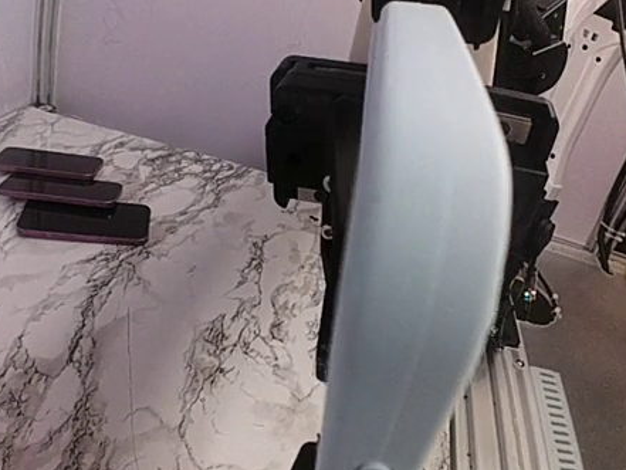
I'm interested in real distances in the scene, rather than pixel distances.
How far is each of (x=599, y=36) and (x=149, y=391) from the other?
51.0 cm

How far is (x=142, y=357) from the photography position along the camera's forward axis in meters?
0.36

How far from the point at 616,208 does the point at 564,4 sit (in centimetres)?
52.8

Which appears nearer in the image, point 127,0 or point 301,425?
point 301,425

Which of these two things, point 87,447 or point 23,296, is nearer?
point 87,447

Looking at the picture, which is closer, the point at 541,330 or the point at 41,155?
the point at 541,330

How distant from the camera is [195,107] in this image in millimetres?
738

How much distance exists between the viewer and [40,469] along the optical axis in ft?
0.85

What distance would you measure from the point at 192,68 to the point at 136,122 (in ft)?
0.48

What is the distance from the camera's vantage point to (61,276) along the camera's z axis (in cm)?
41.5

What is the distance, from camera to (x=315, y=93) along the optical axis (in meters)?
0.16

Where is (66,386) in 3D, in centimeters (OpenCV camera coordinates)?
(-18.8, 11.5, 32.0)

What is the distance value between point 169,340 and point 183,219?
0.19m

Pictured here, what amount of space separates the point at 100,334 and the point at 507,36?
0.37 metres

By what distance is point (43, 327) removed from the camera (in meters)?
0.36

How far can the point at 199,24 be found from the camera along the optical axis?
26.45 inches

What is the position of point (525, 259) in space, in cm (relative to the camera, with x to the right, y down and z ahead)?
(22.8, 2.7, 47.9)

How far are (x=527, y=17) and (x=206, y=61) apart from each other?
56.4 centimetres

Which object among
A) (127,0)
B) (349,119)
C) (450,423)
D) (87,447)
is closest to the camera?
(349,119)

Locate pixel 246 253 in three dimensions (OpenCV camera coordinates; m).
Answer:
(-0.072, 0.020, 0.512)

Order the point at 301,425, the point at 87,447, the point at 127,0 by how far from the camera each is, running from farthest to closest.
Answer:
1. the point at 127,0
2. the point at 301,425
3. the point at 87,447

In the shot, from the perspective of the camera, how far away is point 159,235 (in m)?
0.51

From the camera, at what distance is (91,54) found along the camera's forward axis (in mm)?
728
